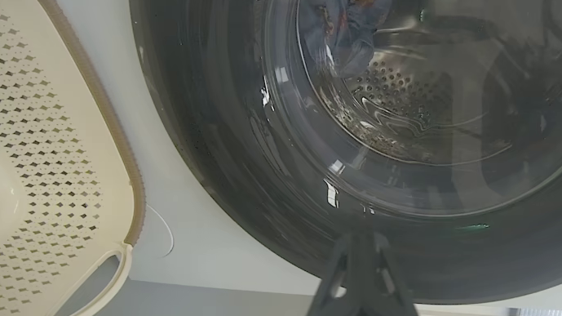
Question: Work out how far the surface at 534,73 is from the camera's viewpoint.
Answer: 29.7 centimetres

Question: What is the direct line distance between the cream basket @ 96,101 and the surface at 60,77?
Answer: 3.6 centimetres

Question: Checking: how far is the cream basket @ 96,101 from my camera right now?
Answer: 43.8 centimetres

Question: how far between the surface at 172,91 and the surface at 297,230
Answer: 16.6 centimetres

